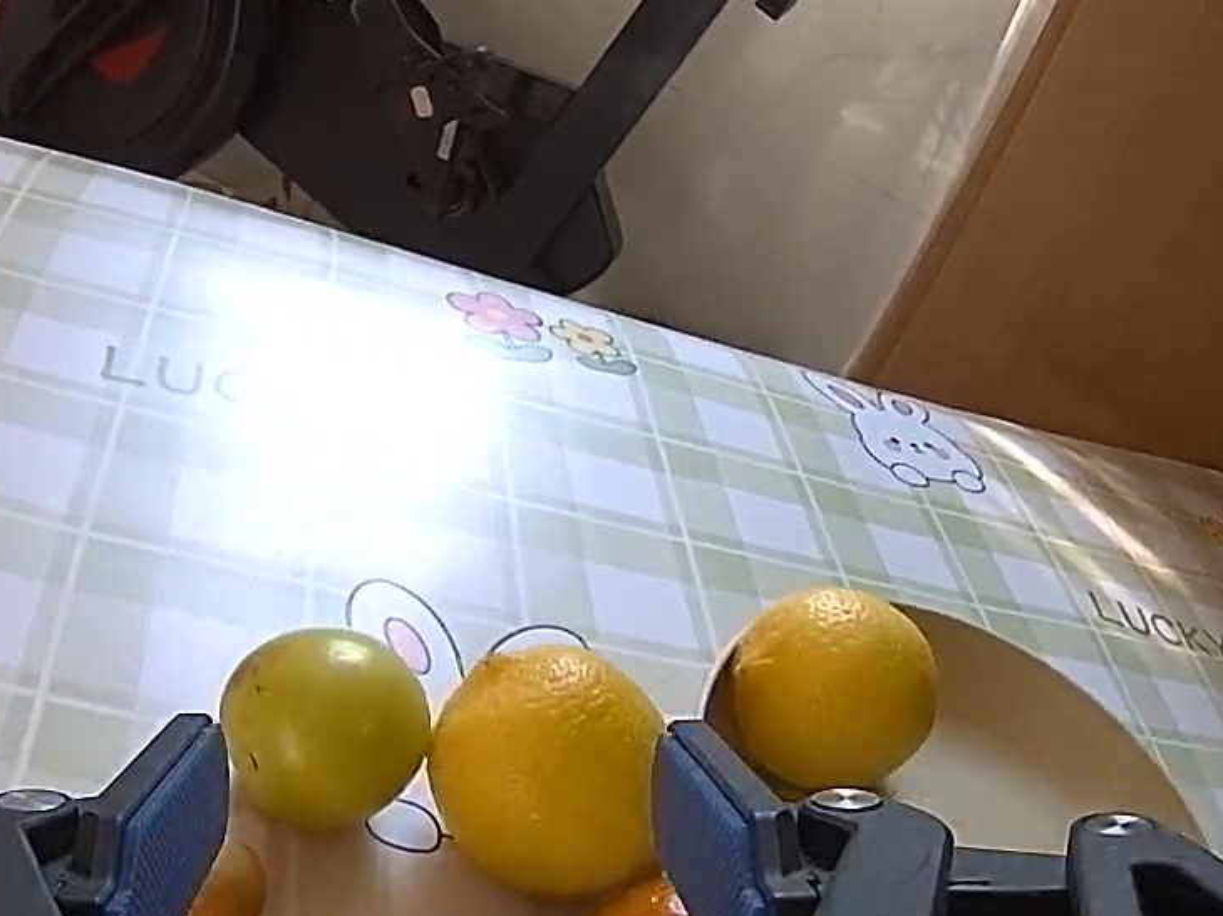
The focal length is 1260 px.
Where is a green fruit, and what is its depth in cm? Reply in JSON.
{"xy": [325, 719], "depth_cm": 26.5}
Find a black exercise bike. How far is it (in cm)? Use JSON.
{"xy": [158, 30], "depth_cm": 121.2}
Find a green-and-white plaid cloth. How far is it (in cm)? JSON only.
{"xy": [46, 431], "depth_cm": 36.6}
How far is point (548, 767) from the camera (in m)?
0.262
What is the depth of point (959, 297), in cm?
71.5
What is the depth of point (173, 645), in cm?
31.7
